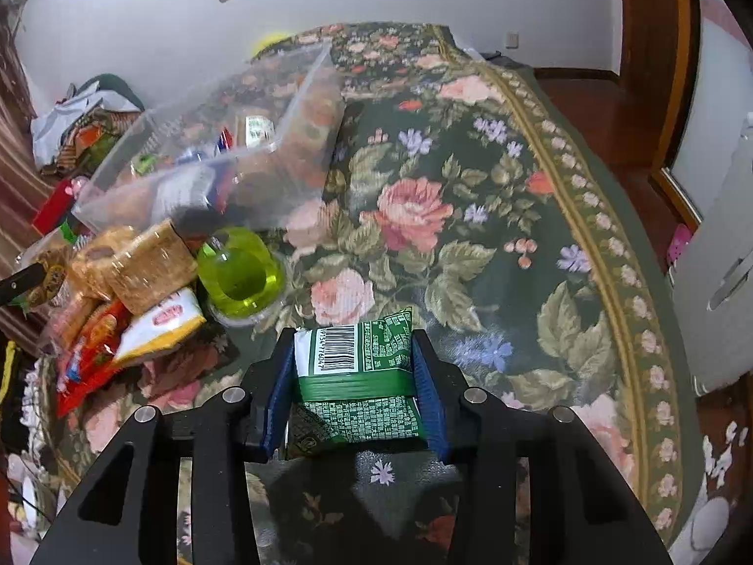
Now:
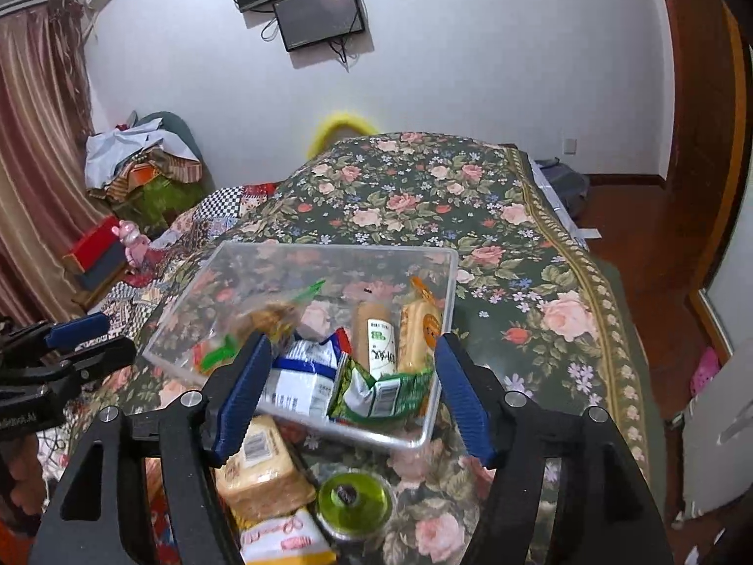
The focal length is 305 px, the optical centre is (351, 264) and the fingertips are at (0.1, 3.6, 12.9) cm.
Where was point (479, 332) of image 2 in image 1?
[371, 111]
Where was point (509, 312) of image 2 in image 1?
[404, 95]
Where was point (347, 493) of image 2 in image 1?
[219, 240]
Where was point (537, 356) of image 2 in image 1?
[433, 115]
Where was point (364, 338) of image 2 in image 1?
[243, 128]
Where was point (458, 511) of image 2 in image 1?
[361, 265]
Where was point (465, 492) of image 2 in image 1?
[368, 245]
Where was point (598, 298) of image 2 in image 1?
[504, 79]
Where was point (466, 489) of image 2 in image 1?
[369, 243]
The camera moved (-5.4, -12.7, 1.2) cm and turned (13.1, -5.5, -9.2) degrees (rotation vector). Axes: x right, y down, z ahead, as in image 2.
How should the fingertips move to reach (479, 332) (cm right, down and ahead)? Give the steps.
Same point in image 1: (371, 111)
Lens distortion: too large to triangulate
Depth by eye ≈ 24.5 cm
Right of the camera ≈ 11.1 cm
Down from the camera ≈ 5.9 cm
Offset = (right, down, depth) - fingertips = (11.1, 5.9, 24.5) - (0.1, 3.6, 12.9) = (11.0, 2.3, 11.6) cm
Between the fingers? no
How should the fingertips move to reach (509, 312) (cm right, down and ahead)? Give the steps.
Same point in image 1: (404, 95)
Lens distortion: too large to triangulate
Depth by eye ≈ 24.9 cm
Right of the camera ≈ 14.4 cm
Down from the camera ≈ 4.4 cm
Offset = (right, down, depth) - fingertips = (14.4, 4.4, 24.9) - (0.1, 3.6, 12.9) = (14.3, 0.8, 12.0) cm
Between the fingers? no
